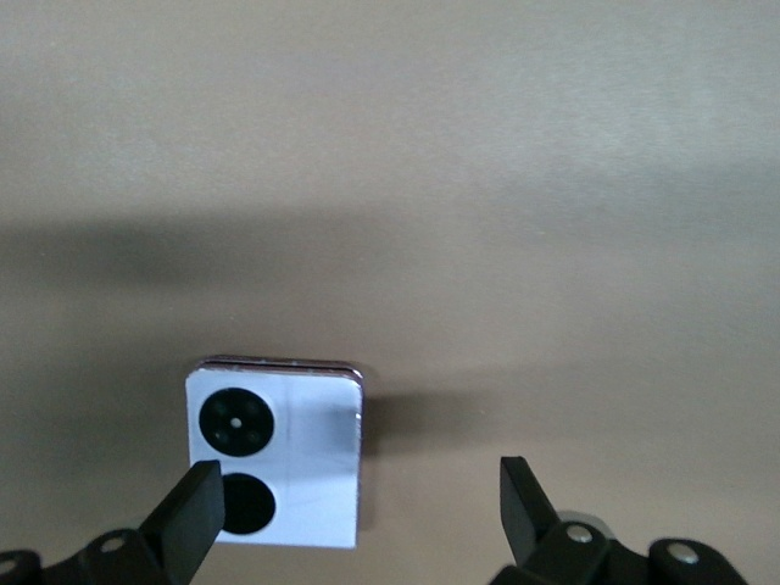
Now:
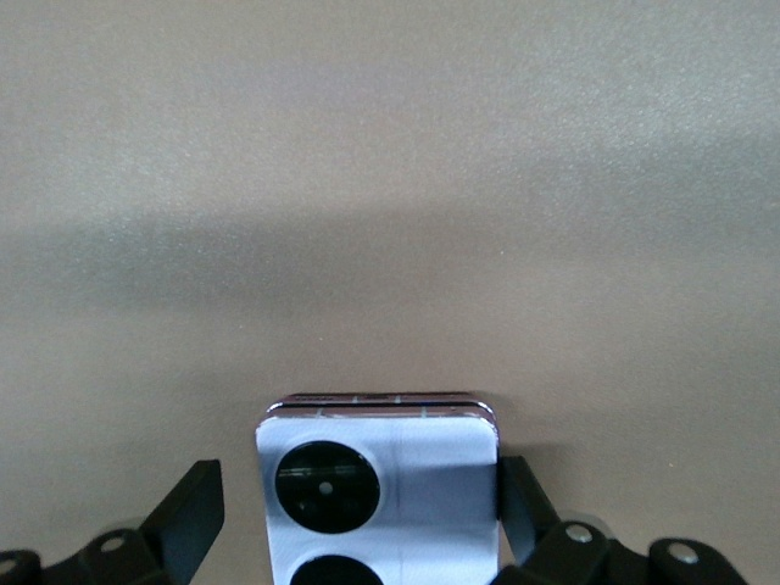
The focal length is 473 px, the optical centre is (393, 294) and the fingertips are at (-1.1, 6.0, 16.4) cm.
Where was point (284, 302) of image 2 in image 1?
[217, 284]
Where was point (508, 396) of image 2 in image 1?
[374, 365]
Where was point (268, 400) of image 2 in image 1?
[196, 358]
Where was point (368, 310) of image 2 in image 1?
[282, 293]
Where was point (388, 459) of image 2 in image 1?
[282, 404]
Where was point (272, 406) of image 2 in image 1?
[200, 362]
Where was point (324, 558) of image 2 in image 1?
[232, 476]
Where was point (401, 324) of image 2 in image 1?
[305, 306]
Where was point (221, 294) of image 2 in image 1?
[166, 276]
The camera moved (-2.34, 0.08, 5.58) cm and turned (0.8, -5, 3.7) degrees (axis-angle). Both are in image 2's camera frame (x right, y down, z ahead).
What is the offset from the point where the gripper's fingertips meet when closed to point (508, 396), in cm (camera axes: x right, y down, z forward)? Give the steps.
Match in image 1: (374, 365)
Lens distortion: small
Corrected for the turn = (374, 365) rotated by (-0.8, 5, -3.7) degrees = (420, 372)
Disparity in x = 420 - 508 = -88 px
Pixels from centre = 420 - 393 = 27 px
Depth = (focal length · move right - pixels from centre · move ahead) / disparity = (473 · (-2.34) - 27 · 5.58) / (-88) = (-1106.82 - 150.66) / (-88) = -1257.48 / (-88) = 14.3 cm
Right of the camera = (x - centre x) · depth / focal length = (508 - 393) · 14.3 / 473 = 3.5 cm
Down from the camera = (y - centre y) · depth / focal length = (396 - 294) · 14.3 / 473 = 3.1 cm
From the fingertips = (right, down, depth) - fingertips = (3.5, 3.1, 14.3) - (-1.1, 6.0, 16.4) = (4.6, -2.9, -2.1) cm
Is that point where the fingertips would close? no
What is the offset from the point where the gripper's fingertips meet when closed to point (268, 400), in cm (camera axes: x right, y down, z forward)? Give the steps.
Match in image 1: (196, 358)
Lens distortion: small
Corrected for the turn = (196, 358) rotated by (-0.8, 5, -3.7) degrees = (247, 374)
Disparity in y = 374 - 400 = -26 px
Pixels from centre = 374 - 294 = 80 px
Depth = (focal length · move down - pixels from centre · move ahead) / disparity = (473 · 0.08 - 80 · 5.58) / (-26) = (37.84 - 446.4) / (-26) = -408.56 / (-26) = 15.7 cm
Right of the camera = (x - centre x) · depth / focal length = (268 - 393) · 15.7 / 473 = -4.1 cm
Down from the camera = (y - centre y) · depth / focal length = (400 - 294) · 15.7 / 473 = 3.5 cm
From the fingertips = (right, down, depth) - fingertips = (-4.1, 3.5, 15.7) - (-1.1, 6.0, 16.4) = (-3.0, -2.5, -0.7) cm
Is that point where the fingertips would close? no
